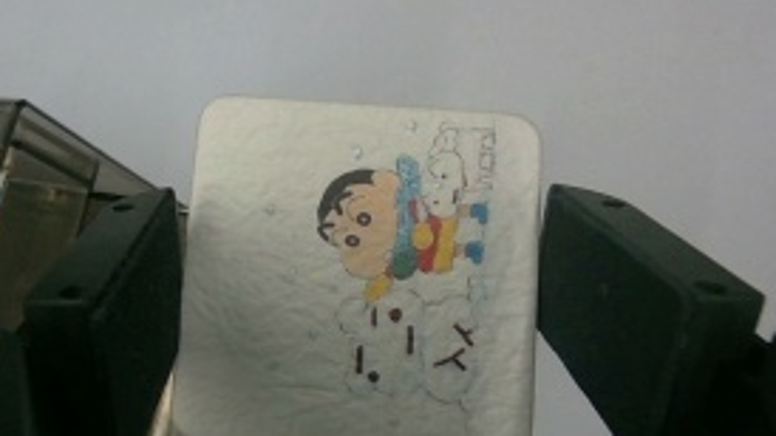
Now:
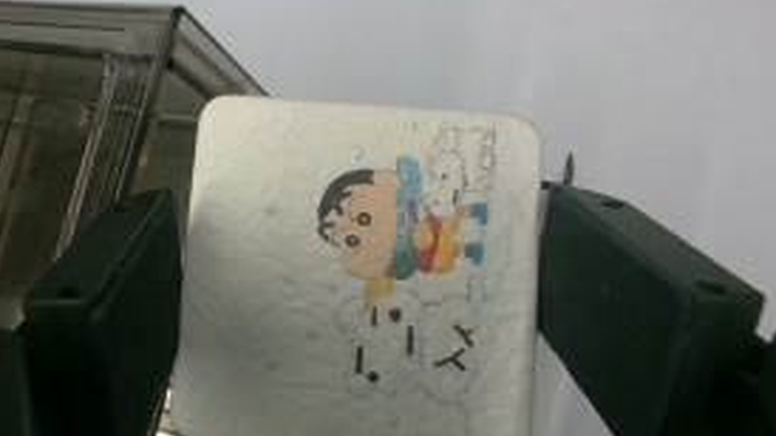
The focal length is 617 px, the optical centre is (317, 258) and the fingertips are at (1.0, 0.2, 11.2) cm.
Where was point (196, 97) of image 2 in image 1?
[43, 167]
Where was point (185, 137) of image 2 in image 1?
[36, 196]
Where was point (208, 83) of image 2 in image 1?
[55, 155]
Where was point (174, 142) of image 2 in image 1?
[26, 205]
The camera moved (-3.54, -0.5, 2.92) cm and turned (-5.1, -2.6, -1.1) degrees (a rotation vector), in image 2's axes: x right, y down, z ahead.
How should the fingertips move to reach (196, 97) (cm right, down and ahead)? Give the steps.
In image 1: (43, 167)
Lens distortion: small
Without the rotation = (43, 167) rotated by (5.1, 2.6, 1.1) degrees = (74, 107)
Disparity in x = 74 - 196 = -122 px
Pixels from centre = 74 - 317 = -243 px
Depth = (focal length × move right - pixels from centre × move ahead) / disparity = (617 × (-3.54) - (-243) × 2.92) / (-122) = (-2184.18 - (-709.56)) / (-122) = -1474.62 / (-122) = 12.1 cm
Right of the camera = (x - centre x) × depth / focal length = (196 - 317) × 12.1 / 617 = -2.4 cm
Down from the camera = (y - centre y) × depth / focal length = (97 - 258) × 12.1 / 617 = -3.2 cm
Offset = (right, down, depth) - fingertips = (-2.4, -3.2, 12.1) - (1.0, 0.2, 11.2) = (-3.4, -3.4, 0.9) cm
Between the fingers? no
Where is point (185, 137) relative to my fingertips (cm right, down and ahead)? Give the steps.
In image 1: (36, 196)
Lens distortion: small
Without the rotation = (36, 196) rotated by (5.1, 2.6, 1.1) degrees = (67, 137)
Disparity in x = 67 - 185 = -118 px
Pixels from centre = 67 - 317 = -250 px
Depth = (focal length × move right - pixels from centre × move ahead) / disparity = (617 × (-3.54) - (-250) × 2.92) / (-118) = (-2184.18 - (-730)) / (-118) = -1454.18 / (-118) = 12.3 cm
Right of the camera = (x - centre x) × depth / focal length = (185 - 317) × 12.3 / 617 = -2.6 cm
Down from the camera = (y - centre y) × depth / focal length = (137 - 258) × 12.3 / 617 = -2.4 cm
Offset = (right, down, depth) - fingertips = (-2.6, -2.4, 12.3) - (1.0, 0.2, 11.2) = (-3.6, -2.6, 1.1) cm
Between the fingers? no
